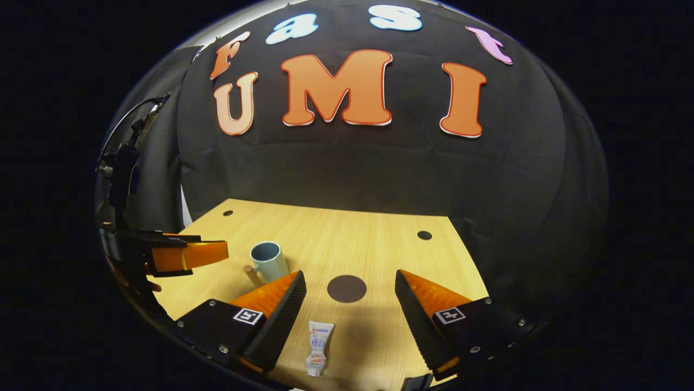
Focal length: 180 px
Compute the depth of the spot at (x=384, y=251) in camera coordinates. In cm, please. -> 50.5 cm.
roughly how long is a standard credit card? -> A standard credit card is about 8.6 cm long.
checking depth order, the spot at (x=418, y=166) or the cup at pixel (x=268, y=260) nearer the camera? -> The cup at pixel (x=268, y=260).
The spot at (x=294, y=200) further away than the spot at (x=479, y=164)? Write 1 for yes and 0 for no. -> 1
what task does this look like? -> Probably picking up tabletop items
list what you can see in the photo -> A light wood table with a mug, a small white tube, dark round spots, orange and black gripper fingers, and colourful letters on a black backdrop.
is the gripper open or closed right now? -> The gripper is open, with a clear gap between its two fingers.
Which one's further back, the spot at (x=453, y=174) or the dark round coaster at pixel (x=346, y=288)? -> The spot at (x=453, y=174).
